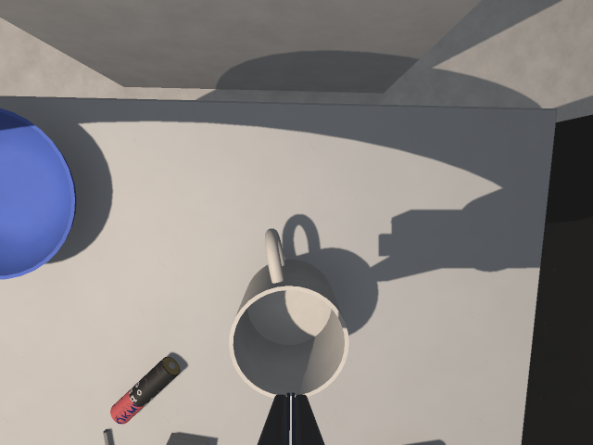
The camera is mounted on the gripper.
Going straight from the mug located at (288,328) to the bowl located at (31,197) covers 26.1 cm.
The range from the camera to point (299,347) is 32.0 cm.
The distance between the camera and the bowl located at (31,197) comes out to 30.6 cm.
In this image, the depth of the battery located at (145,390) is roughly 31.2 cm.
